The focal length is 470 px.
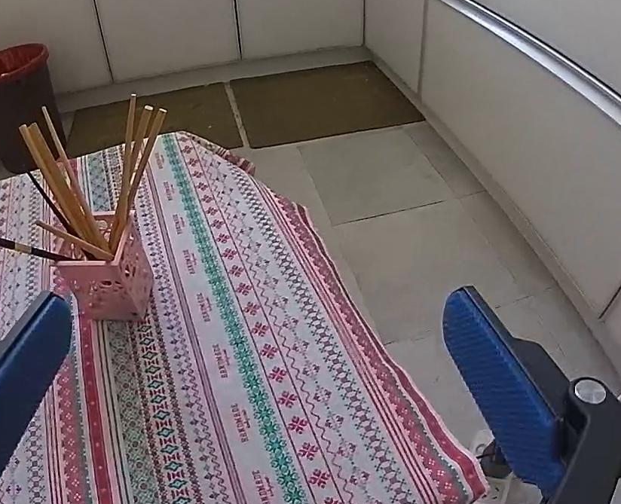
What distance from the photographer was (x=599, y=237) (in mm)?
636

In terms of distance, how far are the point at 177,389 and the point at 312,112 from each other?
991mm

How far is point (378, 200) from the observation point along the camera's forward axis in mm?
1006

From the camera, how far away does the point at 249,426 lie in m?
0.41

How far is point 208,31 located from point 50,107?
20.15 inches

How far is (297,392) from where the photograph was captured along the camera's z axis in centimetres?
43.1

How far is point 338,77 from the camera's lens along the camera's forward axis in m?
1.39

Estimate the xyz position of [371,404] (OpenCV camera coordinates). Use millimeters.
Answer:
(58, 144, 418)

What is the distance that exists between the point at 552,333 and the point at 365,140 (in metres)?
0.67

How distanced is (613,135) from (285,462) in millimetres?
589

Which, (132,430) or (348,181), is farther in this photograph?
(348,181)

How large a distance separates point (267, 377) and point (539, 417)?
0.39 meters

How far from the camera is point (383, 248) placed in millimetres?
912

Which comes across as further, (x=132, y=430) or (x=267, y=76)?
(x=267, y=76)

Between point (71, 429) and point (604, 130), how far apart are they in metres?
0.76

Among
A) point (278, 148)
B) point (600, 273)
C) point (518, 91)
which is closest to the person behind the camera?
point (600, 273)

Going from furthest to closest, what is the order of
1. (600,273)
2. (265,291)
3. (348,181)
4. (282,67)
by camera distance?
(282,67) > (348,181) > (600,273) > (265,291)

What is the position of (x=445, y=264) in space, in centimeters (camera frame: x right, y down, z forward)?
(26.0, 3.1, 87.7)

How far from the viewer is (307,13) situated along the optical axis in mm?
1269

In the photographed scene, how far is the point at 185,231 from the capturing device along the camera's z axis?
580mm

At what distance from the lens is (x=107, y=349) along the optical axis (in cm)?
45.6

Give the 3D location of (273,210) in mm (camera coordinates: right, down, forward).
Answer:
(-49, -54, 607)

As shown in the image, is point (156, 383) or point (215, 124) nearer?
point (156, 383)
